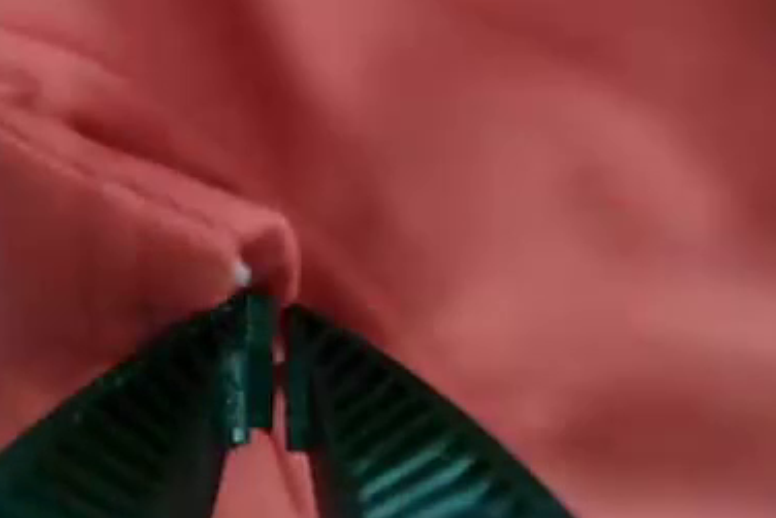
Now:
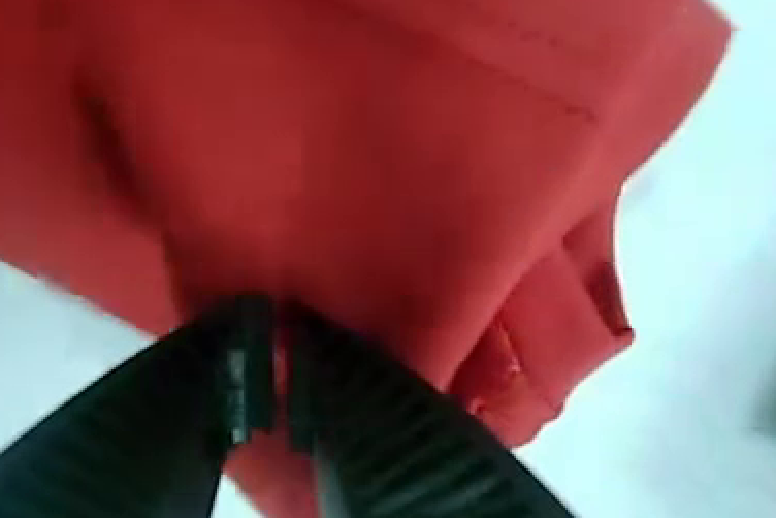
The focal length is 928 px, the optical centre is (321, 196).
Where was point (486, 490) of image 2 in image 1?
on the gripper
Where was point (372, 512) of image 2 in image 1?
on the gripper
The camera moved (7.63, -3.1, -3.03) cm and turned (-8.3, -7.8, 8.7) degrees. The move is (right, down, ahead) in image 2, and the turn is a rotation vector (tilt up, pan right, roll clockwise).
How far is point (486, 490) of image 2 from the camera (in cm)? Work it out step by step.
Match in image 1: it moves with the camera, so can't triangulate
Estimated depth ≈ 9.3 cm
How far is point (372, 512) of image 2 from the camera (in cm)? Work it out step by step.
Match in image 1: it moves with the camera, so can't triangulate
Estimated depth ≈ 9.1 cm
